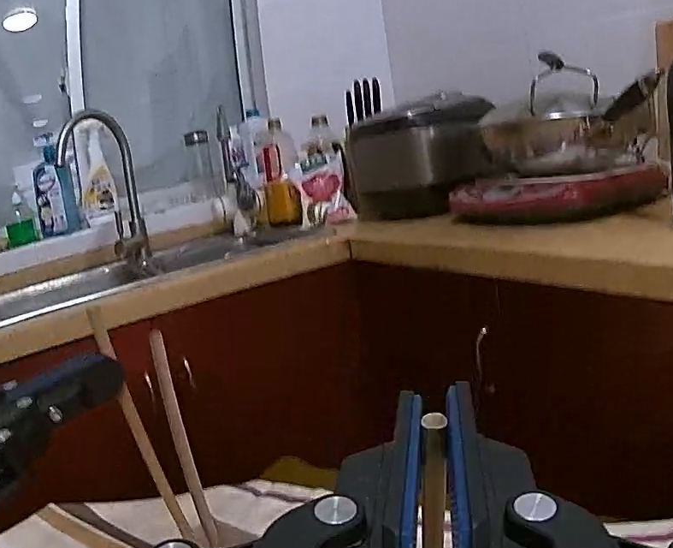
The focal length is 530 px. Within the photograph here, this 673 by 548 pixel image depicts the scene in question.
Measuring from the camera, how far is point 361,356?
995 millimetres

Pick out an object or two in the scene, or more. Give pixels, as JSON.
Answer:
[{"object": "sink", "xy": [86, 288]}]

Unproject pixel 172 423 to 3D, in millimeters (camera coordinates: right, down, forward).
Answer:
(-92, 80, 271)

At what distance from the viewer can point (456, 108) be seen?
997 millimetres

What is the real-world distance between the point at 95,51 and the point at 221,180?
58.0cm

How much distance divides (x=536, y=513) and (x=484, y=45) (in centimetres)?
140.0

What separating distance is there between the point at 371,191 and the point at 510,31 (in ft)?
1.905

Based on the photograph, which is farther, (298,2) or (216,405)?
(298,2)

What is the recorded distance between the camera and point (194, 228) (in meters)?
1.359

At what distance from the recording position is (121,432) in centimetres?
76.6

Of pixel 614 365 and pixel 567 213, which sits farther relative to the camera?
pixel 567 213

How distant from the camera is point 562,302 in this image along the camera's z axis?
56.7 centimetres

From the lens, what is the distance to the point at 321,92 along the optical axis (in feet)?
4.997

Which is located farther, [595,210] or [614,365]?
[595,210]

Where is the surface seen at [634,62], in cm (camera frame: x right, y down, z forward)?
(60.7, -45.2, 90.5)

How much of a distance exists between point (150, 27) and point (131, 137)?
35.4 centimetres

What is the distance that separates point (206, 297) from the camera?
827 millimetres

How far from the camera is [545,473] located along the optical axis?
65.6 centimetres
